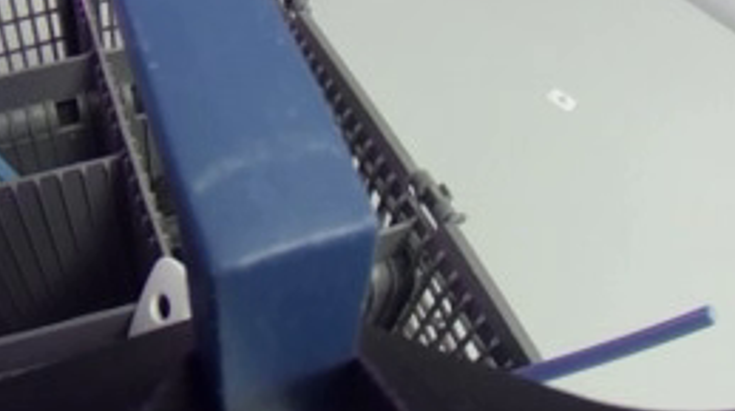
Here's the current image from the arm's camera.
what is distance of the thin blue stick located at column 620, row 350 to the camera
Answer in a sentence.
I'd estimate 18.6 centimetres.
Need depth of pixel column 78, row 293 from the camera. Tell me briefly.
Maybe 23.7 centimetres.
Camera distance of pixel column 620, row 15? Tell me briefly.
Depth: 50.3 centimetres.
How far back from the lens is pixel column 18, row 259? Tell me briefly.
Roughly 21.4 centimetres.
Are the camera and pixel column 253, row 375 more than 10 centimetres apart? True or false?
False.
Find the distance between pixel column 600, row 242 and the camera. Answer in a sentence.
That's 34.5 centimetres.
